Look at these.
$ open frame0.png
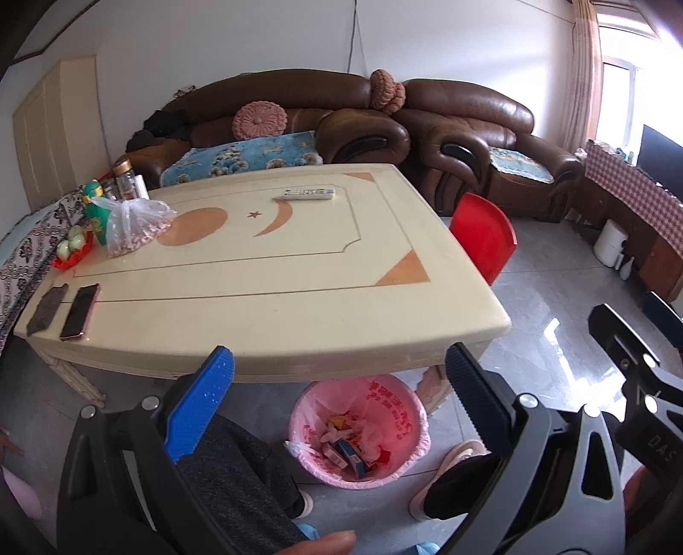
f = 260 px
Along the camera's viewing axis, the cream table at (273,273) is four hundred sixty-three millimetres out.
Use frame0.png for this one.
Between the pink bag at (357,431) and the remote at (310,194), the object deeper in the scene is the remote.
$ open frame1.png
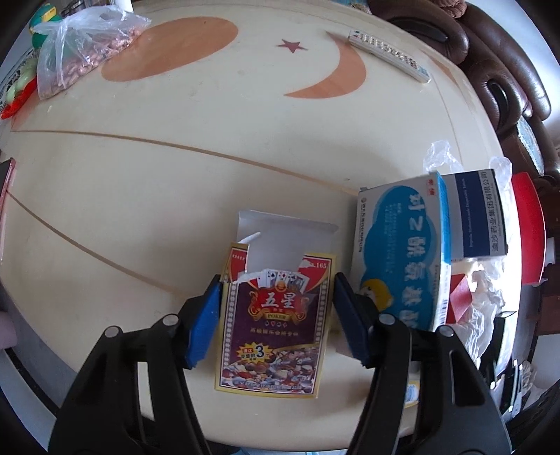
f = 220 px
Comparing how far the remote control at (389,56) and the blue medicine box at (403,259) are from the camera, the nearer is the blue medicine box.
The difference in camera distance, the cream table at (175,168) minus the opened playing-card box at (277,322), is thirty-four millimetres.
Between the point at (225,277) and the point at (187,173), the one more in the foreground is the point at (225,277).
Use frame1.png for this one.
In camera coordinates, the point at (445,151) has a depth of one hundred eighty-seven millimetres.
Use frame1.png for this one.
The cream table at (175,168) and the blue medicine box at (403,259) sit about one hundred fifty-eight millimetres from each other.
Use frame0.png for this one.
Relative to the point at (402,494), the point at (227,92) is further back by nine hundred thirty-seven millimetres.
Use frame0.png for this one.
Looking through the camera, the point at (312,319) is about three hundred eighty-five millimetres away.
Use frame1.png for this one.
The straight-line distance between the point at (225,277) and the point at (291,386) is seventy-two millimetres.
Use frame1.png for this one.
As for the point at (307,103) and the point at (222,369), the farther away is the point at (307,103).
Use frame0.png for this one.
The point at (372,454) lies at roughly five hundred thirty-six millimetres from the camera.
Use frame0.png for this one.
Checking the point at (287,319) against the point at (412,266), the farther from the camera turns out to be the point at (412,266).
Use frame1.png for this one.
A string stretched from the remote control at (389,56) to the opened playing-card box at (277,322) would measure three hundred fifty-seven millimetres.
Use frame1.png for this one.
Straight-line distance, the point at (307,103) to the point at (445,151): one hundred seventy-two millimetres.
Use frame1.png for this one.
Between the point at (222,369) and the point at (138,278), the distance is seventy-eight millimetres.
